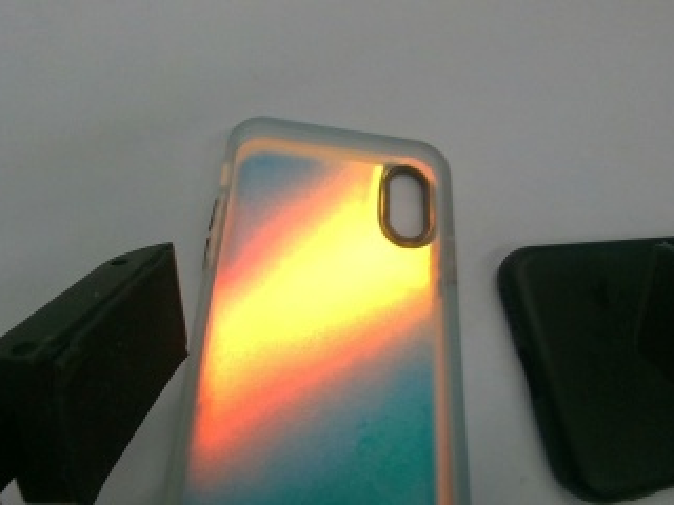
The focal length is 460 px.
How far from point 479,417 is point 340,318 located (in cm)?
5.1

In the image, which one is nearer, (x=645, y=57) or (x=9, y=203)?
(x=9, y=203)

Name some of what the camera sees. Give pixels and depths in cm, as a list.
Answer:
- iridescent phone case (325, 325): 13.7 cm

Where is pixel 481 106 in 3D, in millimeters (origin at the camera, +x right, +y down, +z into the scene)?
(60, -61, 187)

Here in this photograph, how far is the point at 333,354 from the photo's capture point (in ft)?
0.44

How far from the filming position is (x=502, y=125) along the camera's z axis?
0.606ft

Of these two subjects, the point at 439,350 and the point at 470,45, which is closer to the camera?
the point at 439,350

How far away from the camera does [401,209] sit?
0.521ft

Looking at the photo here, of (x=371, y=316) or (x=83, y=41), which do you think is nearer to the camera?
(x=371, y=316)

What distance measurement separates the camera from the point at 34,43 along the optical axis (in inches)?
6.32

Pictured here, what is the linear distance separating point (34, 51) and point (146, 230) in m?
0.08

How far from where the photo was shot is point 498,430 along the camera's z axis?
13.2cm

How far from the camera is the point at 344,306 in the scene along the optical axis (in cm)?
14.0

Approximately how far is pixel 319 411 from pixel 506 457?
0.06 meters

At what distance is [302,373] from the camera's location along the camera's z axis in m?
0.13

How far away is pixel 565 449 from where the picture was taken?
0.411 feet

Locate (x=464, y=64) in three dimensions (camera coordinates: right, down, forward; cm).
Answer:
(5.6, -8.2, 19.6)

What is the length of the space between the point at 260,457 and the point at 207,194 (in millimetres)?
80
